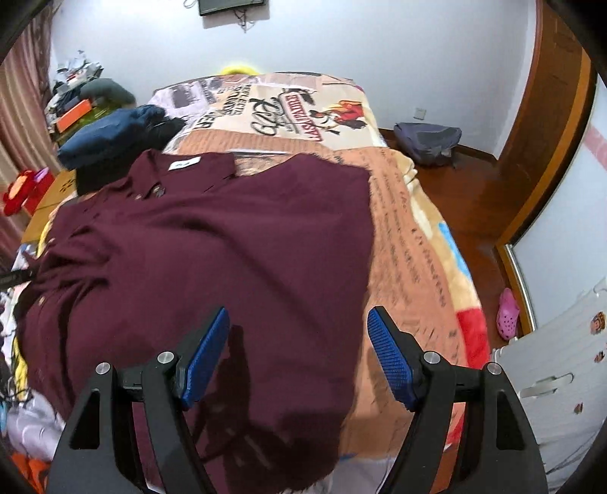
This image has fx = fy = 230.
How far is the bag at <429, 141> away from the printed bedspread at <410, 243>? 1304mm
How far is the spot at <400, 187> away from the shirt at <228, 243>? 262mm
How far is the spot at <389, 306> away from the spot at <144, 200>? 326mm
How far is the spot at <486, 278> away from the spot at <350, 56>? 1417mm
